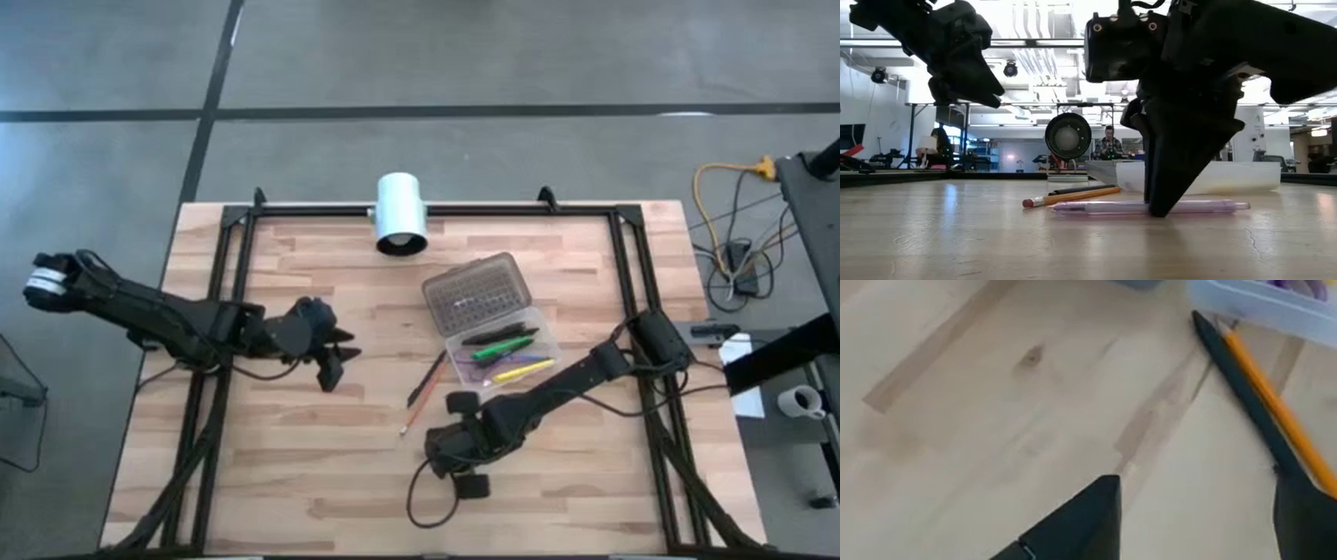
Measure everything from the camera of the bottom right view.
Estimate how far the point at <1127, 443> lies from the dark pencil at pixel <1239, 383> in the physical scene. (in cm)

7.7

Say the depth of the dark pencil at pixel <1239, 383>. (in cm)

28.4

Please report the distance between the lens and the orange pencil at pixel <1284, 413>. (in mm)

283

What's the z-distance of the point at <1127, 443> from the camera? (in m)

0.261

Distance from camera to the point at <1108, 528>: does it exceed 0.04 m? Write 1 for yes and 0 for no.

1

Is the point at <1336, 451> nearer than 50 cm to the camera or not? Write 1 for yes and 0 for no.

1

